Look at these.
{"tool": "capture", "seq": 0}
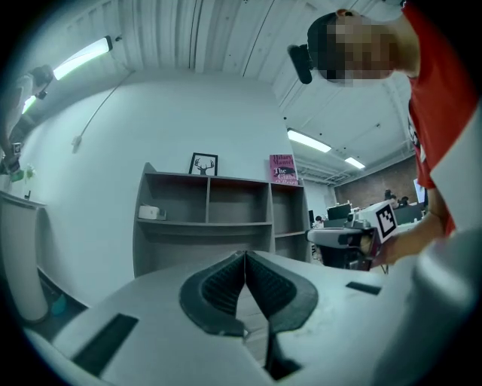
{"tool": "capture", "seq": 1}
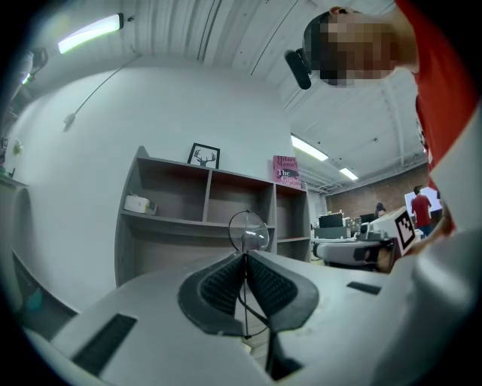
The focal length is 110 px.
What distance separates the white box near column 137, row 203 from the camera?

31.3 cm

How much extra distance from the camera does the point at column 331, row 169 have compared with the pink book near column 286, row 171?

241.3 cm

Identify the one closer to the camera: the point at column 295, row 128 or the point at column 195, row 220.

The point at column 195, row 220

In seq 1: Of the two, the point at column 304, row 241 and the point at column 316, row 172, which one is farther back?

The point at column 316, row 172

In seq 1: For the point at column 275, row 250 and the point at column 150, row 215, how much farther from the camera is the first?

14.5 cm

